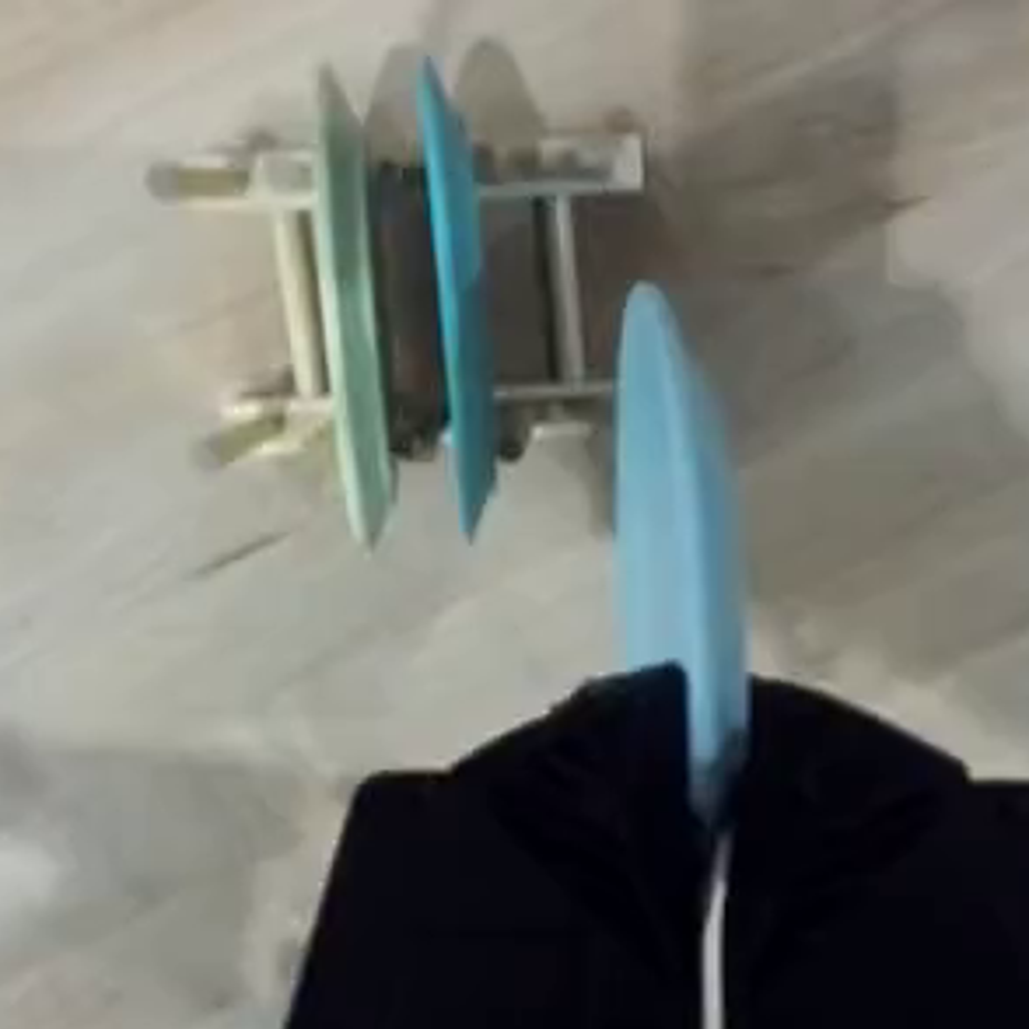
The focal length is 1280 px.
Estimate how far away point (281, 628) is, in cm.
40.7
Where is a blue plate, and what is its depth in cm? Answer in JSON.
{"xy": [453, 190], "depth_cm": 26.8}
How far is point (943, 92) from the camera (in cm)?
36.8
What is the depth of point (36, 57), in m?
0.356
